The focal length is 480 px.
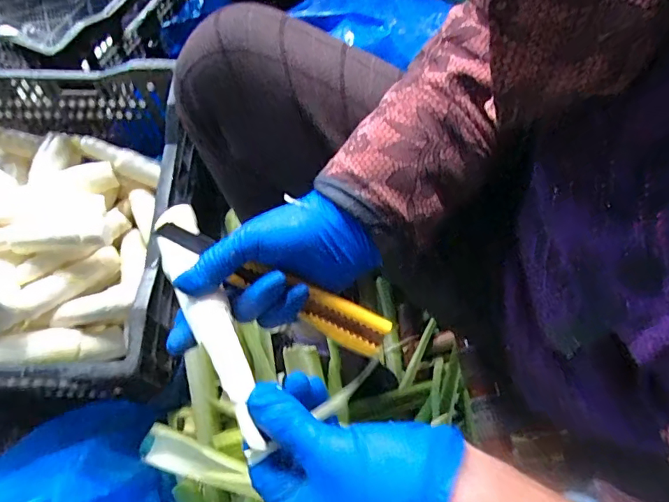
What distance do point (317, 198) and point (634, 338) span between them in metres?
0.200

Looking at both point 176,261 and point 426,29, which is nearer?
point 176,261

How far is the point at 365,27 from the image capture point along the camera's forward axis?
57.9 centimetres

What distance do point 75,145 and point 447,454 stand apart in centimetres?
63.9

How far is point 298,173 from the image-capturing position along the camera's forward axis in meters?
0.409

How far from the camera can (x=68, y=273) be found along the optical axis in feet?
1.966

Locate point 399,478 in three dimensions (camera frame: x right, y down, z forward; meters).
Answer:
(0.032, 0.114, 0.241)

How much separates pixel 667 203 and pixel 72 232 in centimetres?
59.0

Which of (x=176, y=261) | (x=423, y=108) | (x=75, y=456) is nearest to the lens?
(x=423, y=108)

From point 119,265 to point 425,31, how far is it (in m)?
0.503

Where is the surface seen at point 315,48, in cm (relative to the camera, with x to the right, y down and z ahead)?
(-1.6, -16.8, 39.9)

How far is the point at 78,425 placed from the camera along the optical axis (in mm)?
484

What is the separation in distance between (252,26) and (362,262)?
20.9 cm

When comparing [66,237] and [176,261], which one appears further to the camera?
[66,237]

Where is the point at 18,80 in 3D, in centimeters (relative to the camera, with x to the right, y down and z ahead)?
(-40.3, -21.7, 61.0)

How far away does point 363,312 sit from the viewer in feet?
1.109

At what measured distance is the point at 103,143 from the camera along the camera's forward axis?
0.662 metres

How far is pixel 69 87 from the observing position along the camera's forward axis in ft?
2.037

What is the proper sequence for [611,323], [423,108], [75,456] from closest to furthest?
[611,323] → [423,108] → [75,456]

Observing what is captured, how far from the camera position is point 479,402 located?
18.31 inches

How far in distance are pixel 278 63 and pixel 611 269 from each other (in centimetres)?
28.2

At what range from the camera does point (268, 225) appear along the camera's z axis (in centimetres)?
32.8

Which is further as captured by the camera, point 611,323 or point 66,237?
point 66,237
